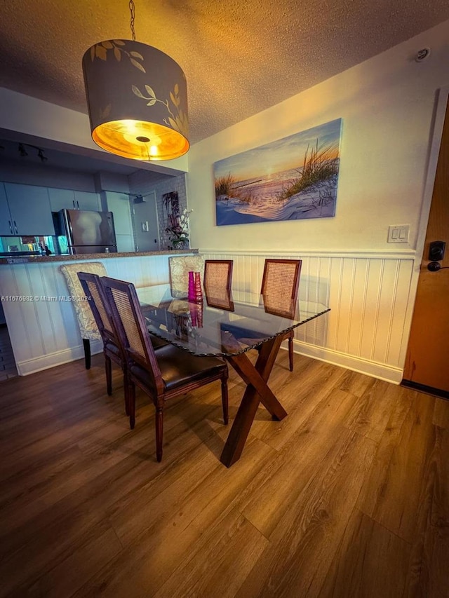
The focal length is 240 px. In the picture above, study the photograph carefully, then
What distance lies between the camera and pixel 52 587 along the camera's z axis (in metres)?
0.80

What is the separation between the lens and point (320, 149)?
2.01m

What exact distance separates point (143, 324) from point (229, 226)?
2114mm

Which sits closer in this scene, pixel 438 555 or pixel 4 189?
pixel 438 555

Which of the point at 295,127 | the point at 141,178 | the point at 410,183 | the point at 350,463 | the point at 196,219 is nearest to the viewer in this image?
the point at 350,463

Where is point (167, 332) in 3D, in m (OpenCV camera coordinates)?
(-0.33, 0.20, 1.38)

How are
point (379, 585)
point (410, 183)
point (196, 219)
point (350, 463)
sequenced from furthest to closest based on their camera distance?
1. point (196, 219)
2. point (410, 183)
3. point (350, 463)
4. point (379, 585)

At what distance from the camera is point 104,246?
13.8 ft

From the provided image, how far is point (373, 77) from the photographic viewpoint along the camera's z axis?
170cm

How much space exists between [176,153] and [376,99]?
4.96 ft

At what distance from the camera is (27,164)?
3.68 m

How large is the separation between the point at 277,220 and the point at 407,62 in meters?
1.32

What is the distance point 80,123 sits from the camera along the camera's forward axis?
234 centimetres

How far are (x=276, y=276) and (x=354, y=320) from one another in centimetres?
77

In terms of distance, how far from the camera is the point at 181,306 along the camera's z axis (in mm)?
1931

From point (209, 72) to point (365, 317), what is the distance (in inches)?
90.8

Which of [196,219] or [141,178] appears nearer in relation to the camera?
[196,219]

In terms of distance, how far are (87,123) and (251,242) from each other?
6.77ft

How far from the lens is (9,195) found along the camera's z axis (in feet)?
11.7

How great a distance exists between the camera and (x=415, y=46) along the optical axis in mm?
1521

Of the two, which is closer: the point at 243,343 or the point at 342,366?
the point at 243,343

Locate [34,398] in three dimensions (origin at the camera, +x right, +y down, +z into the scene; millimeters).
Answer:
(-1467, 767, 1819)

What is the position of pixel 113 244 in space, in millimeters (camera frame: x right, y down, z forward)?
(-2052, -1010, 4359)
